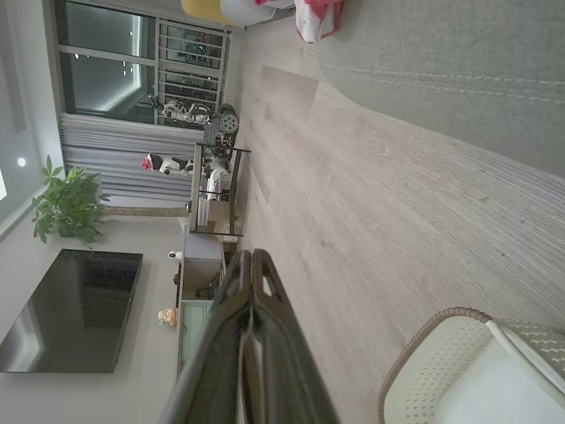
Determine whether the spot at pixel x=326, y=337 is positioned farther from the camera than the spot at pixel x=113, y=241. No.
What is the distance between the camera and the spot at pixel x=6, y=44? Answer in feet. Estimated at 9.0 feet.
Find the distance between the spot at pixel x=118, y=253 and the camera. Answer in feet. Roughly 9.2 feet from the viewpoint.
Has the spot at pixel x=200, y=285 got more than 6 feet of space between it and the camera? Yes.
